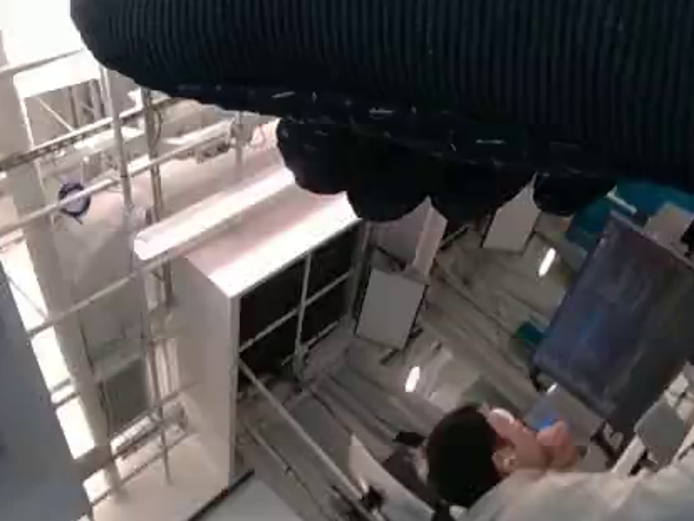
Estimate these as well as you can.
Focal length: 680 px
Which one is closer up, point (478,474) or point (518,14)? Answer in JSON.
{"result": "point (518,14)"}
How far from the camera would you say point (404,19) is, in m? A rough figure will do. Answer in JSON.
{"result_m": 0.07}
What's the z-distance of point (627,42) from the camera, in m? A rough figure will do. Answer in JSON.
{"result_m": 0.06}
Range to point (657,7), in m? A rough figure will do. Answer in JSON.
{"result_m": 0.06}
what depth is point (666,49) at
Measure in m. A rough figure will do. Answer in JSON.
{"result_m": 0.06}
Point (666,20) — depth, in m? A rough figure will do. Answer in JSON.
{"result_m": 0.06}
Work out how far point (518,14) is from point (627,42). Measure in m. A rough figure will do. Answer in JSON.
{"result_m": 0.01}
